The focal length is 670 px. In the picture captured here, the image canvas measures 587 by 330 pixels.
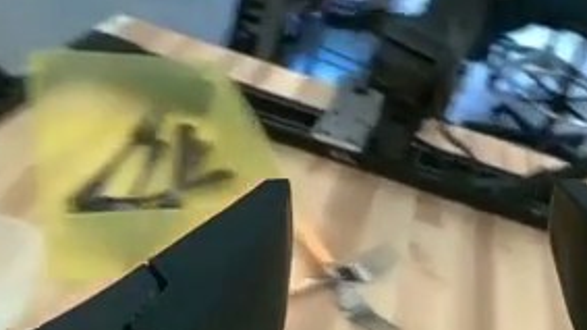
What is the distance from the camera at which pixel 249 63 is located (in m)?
0.880

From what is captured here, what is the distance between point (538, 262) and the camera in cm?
65.4

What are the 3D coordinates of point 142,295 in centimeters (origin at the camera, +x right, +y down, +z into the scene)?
(-1.5, 1.3, 7.1)

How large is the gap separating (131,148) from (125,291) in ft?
1.968

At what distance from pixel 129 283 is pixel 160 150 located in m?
0.599

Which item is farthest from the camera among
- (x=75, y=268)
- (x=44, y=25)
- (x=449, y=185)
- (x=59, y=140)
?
(x=44, y=25)

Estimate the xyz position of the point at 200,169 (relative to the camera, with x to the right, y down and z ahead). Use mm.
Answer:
(-86, 2, 651)

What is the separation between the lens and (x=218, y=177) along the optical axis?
0.646 meters

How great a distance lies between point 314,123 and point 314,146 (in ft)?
0.129

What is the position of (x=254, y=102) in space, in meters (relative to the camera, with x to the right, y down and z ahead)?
(-0.043, -0.072, 0.766)

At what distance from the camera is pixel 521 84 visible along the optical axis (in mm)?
2975

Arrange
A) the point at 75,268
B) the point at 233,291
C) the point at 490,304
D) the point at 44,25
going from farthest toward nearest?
the point at 44,25
the point at 490,304
the point at 75,268
the point at 233,291

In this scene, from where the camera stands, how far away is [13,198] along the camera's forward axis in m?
0.564

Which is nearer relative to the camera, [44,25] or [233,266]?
[233,266]

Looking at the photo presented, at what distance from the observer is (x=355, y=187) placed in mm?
695

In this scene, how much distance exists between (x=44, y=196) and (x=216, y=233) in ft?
1.709

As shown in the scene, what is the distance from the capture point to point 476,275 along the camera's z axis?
0.617m

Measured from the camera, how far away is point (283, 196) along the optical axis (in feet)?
0.332

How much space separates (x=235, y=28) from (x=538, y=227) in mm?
2072

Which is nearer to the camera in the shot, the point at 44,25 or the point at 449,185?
the point at 449,185

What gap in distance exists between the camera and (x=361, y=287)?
1.869 feet

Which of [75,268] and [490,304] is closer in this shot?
[75,268]

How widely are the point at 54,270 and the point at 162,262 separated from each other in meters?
0.451
